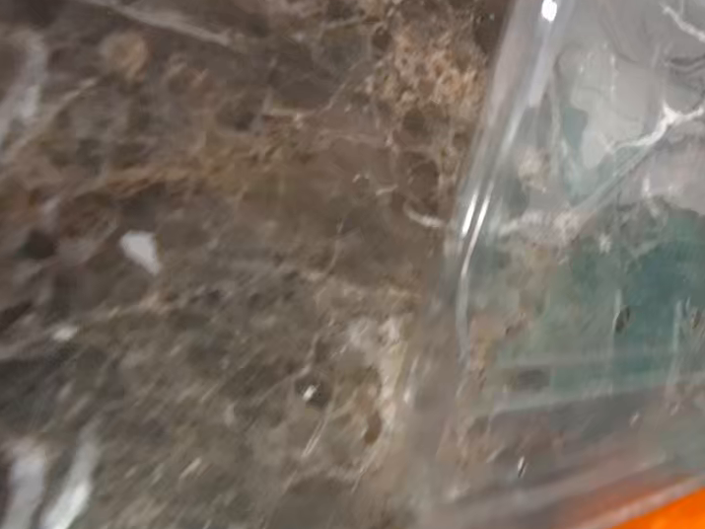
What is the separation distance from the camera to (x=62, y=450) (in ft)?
0.459

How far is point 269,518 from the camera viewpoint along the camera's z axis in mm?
162

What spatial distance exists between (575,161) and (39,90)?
168 mm

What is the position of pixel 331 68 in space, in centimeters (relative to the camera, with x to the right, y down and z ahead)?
(-0.3, -4.6, 18.0)

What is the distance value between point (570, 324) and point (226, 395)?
0.422ft

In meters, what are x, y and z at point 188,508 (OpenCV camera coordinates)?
(-0.032, 0.049, 0.152)

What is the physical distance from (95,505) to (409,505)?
78 millimetres

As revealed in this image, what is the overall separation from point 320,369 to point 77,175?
2.52 inches

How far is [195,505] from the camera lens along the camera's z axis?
152 mm

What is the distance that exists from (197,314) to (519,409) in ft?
0.356

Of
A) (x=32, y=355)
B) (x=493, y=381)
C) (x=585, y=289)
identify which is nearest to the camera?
(x=32, y=355)

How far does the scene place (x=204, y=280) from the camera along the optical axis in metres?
0.158

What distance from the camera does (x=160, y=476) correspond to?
149 millimetres

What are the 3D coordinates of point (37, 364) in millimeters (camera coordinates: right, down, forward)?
(-54, 18, 139)

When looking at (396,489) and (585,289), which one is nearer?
(396,489)

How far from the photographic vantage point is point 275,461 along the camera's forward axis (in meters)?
0.163

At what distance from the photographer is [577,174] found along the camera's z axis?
23.9 cm

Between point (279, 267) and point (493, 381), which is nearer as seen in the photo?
point (279, 267)

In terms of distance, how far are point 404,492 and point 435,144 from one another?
0.094 metres

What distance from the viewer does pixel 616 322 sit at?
249 mm

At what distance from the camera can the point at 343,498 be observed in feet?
0.567

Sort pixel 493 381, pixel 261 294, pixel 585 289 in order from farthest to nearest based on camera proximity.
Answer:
pixel 585 289 > pixel 493 381 > pixel 261 294

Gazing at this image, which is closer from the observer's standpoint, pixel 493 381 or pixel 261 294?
pixel 261 294
